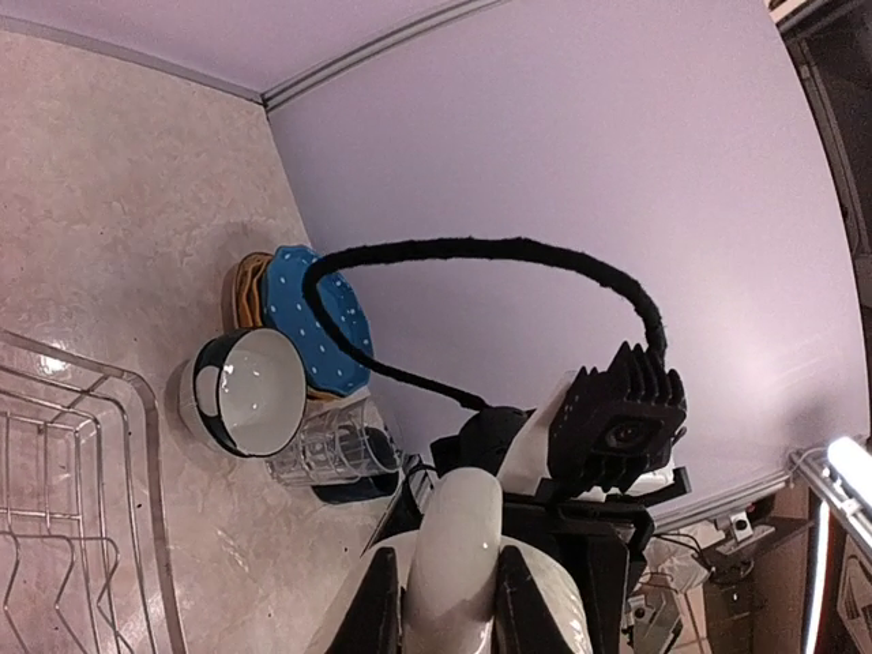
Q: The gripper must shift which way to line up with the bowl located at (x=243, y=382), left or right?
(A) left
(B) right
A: (A)
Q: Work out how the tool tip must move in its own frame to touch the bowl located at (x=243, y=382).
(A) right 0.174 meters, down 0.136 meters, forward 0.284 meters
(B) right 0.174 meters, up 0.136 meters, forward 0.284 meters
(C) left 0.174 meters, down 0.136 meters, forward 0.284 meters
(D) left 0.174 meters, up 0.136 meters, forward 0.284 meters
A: (C)
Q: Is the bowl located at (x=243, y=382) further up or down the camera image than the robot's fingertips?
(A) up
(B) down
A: (A)
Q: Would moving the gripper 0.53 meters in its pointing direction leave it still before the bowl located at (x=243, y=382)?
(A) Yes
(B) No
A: (B)
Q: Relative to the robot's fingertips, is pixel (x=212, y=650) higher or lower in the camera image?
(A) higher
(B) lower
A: (B)
